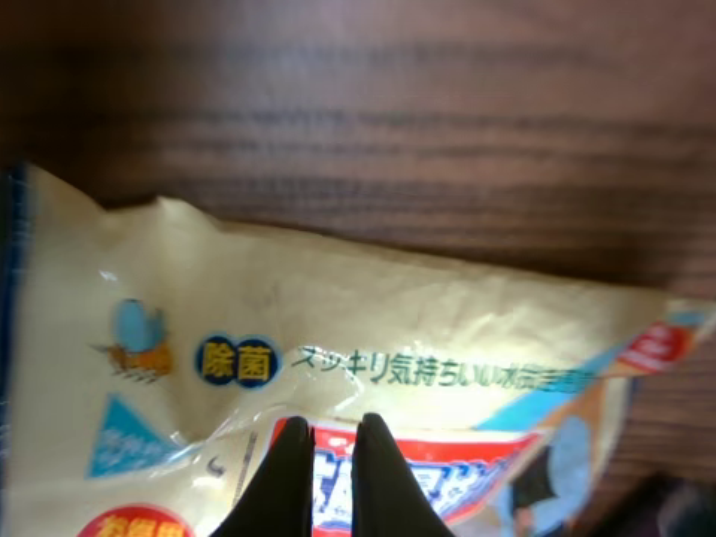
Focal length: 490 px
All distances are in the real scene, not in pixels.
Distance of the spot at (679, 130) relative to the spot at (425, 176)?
9.1 cm
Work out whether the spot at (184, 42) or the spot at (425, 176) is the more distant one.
the spot at (425, 176)
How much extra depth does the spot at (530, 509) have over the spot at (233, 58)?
6.9 cm
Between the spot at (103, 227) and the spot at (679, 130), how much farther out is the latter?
5.0 cm
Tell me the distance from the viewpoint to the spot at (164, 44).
10.9 cm
